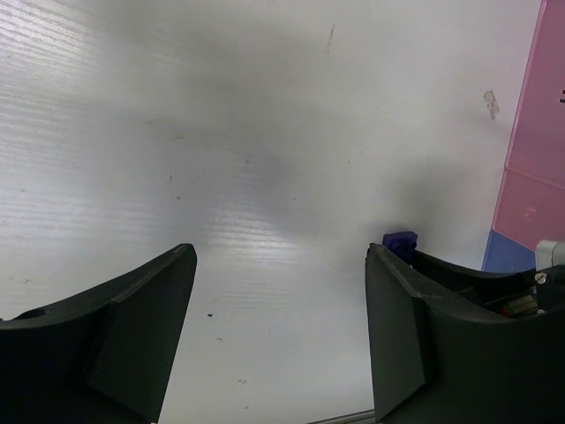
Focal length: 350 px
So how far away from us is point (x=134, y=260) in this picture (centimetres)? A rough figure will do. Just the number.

23

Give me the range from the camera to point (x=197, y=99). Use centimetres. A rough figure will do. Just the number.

20

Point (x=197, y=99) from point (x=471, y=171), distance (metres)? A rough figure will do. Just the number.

0.26

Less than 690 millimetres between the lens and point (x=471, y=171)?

yes

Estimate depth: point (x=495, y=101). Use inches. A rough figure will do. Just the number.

12

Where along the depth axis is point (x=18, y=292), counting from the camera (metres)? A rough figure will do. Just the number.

0.21

